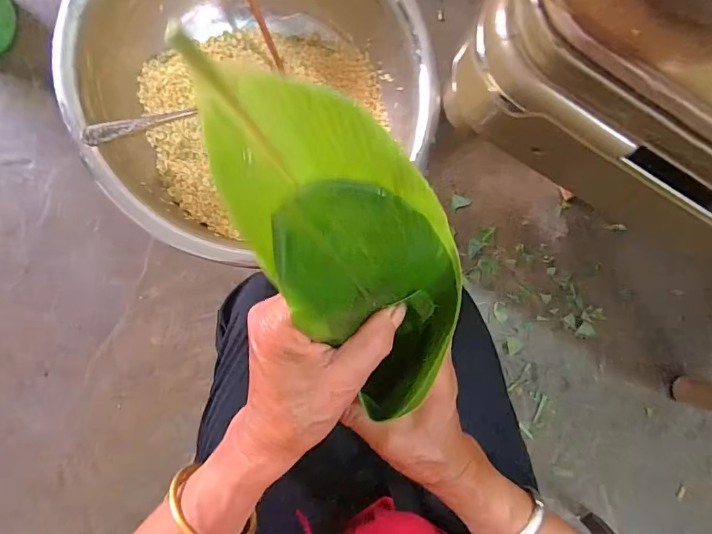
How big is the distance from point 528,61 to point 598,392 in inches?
39.79

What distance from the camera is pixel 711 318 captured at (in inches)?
43.06

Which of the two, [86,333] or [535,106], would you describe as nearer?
[535,106]

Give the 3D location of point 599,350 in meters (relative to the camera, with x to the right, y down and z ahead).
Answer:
(0.597, 0.204, 1.065)

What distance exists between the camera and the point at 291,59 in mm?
476

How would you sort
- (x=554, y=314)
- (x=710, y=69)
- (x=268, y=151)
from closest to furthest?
(x=268, y=151) < (x=710, y=69) < (x=554, y=314)

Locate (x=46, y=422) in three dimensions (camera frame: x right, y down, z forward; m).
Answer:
(-0.666, 0.335, 0.932)

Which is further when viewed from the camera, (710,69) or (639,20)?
(710,69)

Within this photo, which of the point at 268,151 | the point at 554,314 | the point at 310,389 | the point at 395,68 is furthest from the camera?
the point at 554,314

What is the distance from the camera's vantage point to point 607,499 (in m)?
1.08

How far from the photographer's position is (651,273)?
1.13 metres

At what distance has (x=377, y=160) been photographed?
5.89 inches

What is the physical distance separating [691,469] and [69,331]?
1524mm

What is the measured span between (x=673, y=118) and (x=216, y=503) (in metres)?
0.36

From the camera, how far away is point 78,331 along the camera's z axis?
939mm

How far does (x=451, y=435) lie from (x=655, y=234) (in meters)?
1.11

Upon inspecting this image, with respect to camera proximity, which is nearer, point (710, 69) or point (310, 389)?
point (310, 389)

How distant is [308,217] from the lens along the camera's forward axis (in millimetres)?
153

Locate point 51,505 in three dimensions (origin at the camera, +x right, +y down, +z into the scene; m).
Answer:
(-0.658, 0.516, 0.938)

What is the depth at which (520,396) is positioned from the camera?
104.5 centimetres

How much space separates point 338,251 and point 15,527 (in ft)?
3.95

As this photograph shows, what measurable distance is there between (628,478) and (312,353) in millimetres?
1216

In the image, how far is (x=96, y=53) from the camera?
1.260ft
